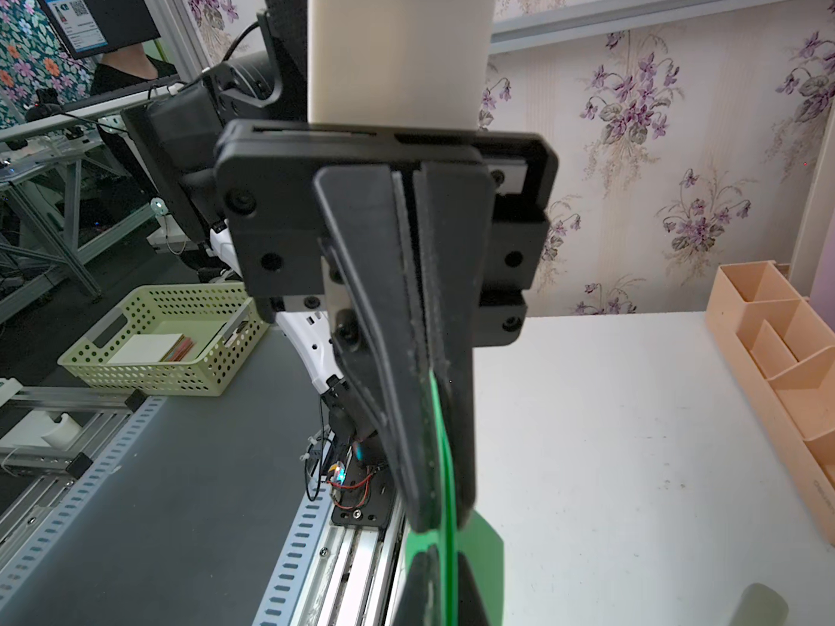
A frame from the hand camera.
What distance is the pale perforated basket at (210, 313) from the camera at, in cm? About 81.6 cm from the camera.
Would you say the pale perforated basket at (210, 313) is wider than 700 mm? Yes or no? No.
